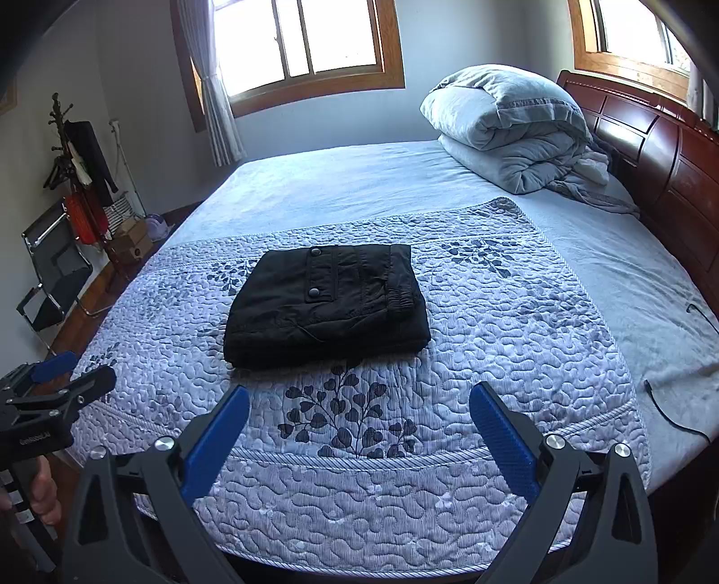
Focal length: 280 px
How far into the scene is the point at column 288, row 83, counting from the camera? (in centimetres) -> 153.7 centimetres
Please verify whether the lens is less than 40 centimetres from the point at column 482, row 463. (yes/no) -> yes
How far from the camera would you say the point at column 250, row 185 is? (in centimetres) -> 111.1 centimetres
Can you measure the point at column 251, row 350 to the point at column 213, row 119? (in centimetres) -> 210.4 centimetres
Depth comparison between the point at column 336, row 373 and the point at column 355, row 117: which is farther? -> the point at column 355, row 117
